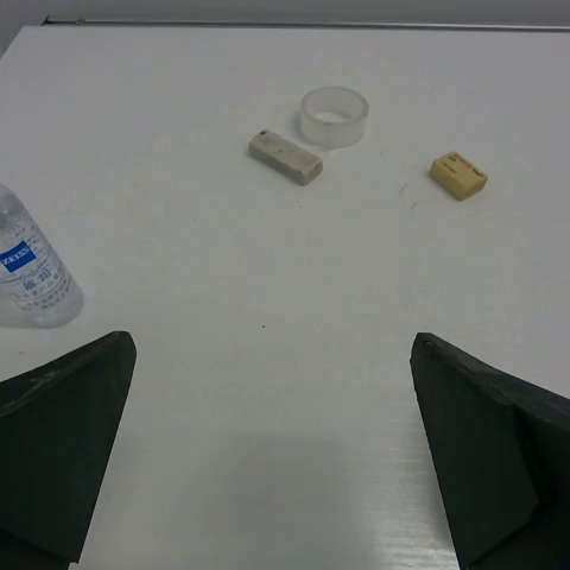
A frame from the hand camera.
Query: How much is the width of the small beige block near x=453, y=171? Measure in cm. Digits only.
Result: 2.3
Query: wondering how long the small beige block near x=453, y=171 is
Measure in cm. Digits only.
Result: 3.5
